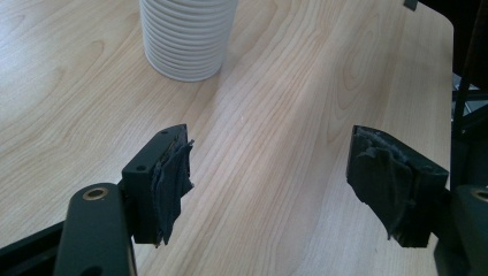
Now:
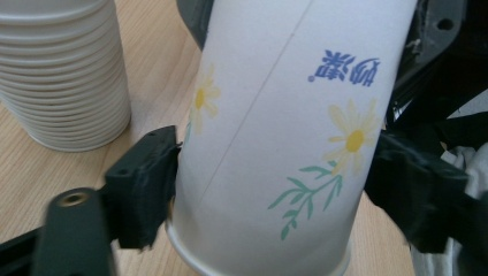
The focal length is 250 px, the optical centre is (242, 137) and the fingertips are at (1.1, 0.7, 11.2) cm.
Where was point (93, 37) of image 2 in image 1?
out of view
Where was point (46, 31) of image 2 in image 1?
out of view
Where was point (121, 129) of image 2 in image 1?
[214, 71]
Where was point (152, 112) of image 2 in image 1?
[239, 64]
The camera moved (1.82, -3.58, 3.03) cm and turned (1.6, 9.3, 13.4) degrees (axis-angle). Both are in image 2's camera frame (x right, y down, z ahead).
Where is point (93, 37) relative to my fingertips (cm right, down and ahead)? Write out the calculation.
Match in image 1: out of view, so can't triangulate
Estimated depth ~ 12.0 cm
Right of the camera = (x - centre x) * depth / focal length = (93 - 242) * 12.0 / 250 = -7.2 cm
Down from the camera = (y - centre y) * depth / focal length = (37 - 137) * 12.0 / 250 = -4.8 cm
Offset = (right, down, depth) - fingertips = (-7.2, -4.8, 12.0) - (1.1, 0.7, 11.2) = (-8.3, -5.5, 0.8) cm
Between the fingers? no
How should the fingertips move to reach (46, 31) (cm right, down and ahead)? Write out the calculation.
Match in image 1: out of view, so can't triangulate
Estimated depth ~ 10.3 cm
Right of the camera = (x - centre x) * depth / focal length = (46 - 242) * 10.3 / 250 = -8.1 cm
Down from the camera = (y - centre y) * depth / focal length = (31 - 137) * 10.3 / 250 = -4.4 cm
Offset = (right, down, depth) - fingertips = (-8.1, -4.4, 10.3) - (1.1, 0.7, 11.2) = (-9.2, -5.1, -0.9) cm
Between the fingers? no
